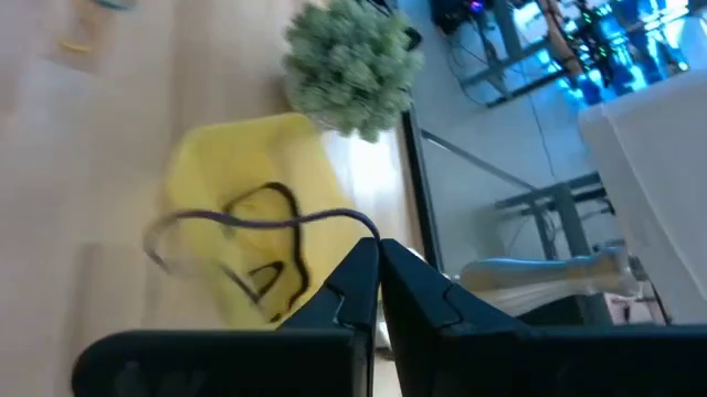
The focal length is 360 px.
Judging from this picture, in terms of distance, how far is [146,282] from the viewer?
25.5 cm

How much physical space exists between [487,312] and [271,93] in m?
0.377

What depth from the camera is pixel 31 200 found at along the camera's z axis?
0.730ft

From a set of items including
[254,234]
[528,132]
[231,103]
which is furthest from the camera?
[528,132]

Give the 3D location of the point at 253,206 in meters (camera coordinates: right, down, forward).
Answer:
(-0.090, 0.010, 0.334)

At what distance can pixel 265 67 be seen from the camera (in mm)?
403

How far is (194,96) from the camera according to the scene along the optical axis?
1.075 feet

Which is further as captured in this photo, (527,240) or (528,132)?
(528,132)

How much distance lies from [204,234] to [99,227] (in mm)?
68

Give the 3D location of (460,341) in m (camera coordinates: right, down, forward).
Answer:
(0.017, 0.022, 0.055)

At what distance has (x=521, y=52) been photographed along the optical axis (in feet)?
10.098

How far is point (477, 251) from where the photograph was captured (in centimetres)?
255.2

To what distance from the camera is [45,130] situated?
0.239 meters

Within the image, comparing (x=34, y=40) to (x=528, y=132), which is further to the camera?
(x=528, y=132)

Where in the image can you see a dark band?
(265, 221)

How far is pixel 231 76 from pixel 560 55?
3341 millimetres

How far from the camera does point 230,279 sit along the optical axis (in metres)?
0.268

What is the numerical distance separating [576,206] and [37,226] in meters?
3.209
